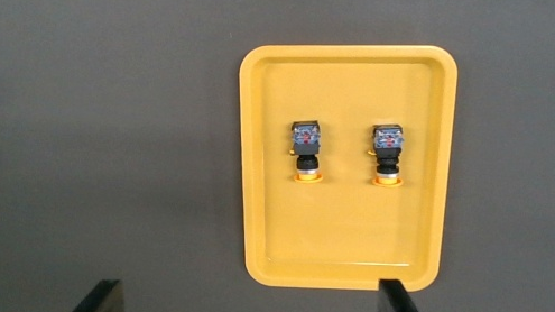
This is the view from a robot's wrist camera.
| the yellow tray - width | 263 mm. |
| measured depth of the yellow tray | 614 mm. |
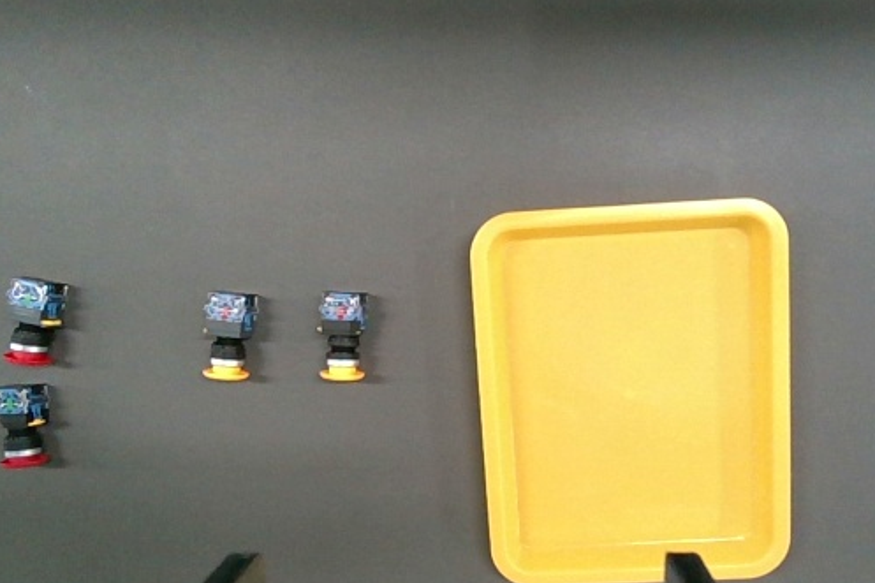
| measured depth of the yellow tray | 602 mm. |
